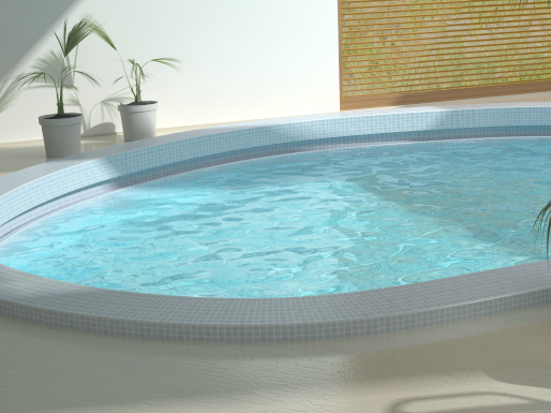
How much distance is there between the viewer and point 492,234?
6667mm

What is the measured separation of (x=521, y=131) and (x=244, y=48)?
3141 millimetres

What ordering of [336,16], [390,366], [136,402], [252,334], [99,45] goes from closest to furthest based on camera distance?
[136,402]
[390,366]
[252,334]
[99,45]
[336,16]

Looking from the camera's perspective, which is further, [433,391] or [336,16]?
[336,16]

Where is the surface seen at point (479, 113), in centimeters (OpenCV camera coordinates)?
(219, -101, 1030)

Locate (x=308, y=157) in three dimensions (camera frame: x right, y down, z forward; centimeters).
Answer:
(33, -50, 970)

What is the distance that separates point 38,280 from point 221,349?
1258 millimetres

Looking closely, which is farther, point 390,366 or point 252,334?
point 252,334

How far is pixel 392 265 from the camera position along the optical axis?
604 centimetres

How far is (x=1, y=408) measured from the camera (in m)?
3.58

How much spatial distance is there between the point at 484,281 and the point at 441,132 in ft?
19.5

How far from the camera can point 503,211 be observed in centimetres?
727

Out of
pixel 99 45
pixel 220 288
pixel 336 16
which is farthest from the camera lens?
pixel 336 16

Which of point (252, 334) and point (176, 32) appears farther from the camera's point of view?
point (176, 32)

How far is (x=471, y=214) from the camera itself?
724 cm

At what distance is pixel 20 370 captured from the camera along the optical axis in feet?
12.9

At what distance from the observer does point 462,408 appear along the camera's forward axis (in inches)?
138

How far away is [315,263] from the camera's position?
6132 mm

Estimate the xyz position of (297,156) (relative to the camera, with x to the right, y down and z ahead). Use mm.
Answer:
(224, -520, 9781)

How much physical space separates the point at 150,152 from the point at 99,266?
2.65 meters

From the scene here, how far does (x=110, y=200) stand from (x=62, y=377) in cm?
434

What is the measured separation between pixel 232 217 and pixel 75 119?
218 cm

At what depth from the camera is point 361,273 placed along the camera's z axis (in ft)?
19.4
